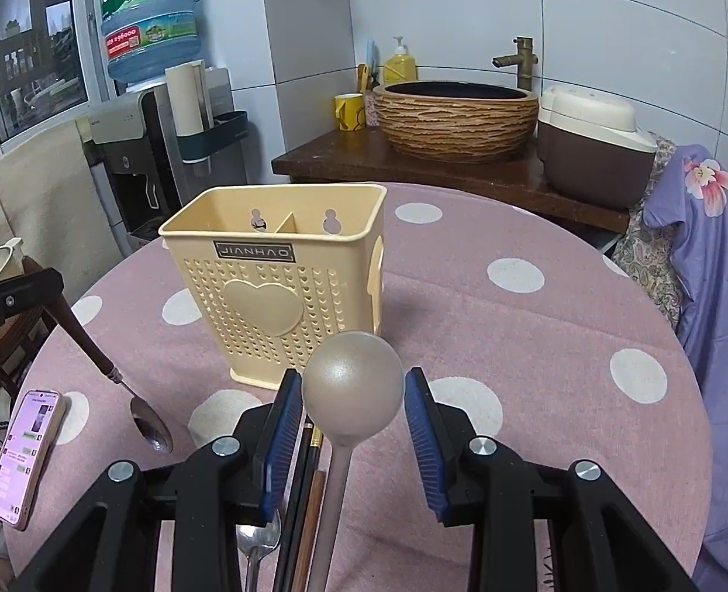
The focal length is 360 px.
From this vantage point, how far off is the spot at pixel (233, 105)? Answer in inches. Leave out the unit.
32.8
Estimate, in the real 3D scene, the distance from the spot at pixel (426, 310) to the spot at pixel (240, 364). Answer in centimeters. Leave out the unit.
18.8
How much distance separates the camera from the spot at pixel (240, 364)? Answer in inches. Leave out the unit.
11.5
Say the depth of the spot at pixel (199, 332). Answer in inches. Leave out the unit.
13.9
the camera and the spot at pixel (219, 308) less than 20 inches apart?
yes
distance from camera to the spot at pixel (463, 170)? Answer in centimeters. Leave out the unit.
66.3
